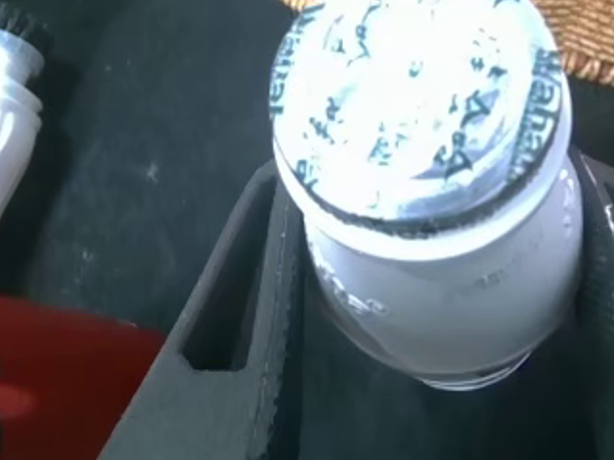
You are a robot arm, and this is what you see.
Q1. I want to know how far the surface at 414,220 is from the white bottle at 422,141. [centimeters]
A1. 0.9 cm

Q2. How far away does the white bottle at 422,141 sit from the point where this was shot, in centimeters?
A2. 6.9 cm

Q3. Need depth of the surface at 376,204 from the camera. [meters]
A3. 0.069 m

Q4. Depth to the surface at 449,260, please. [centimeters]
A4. 7.6 cm

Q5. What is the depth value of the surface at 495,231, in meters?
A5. 0.073 m

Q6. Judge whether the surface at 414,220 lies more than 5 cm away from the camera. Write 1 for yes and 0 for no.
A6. 1

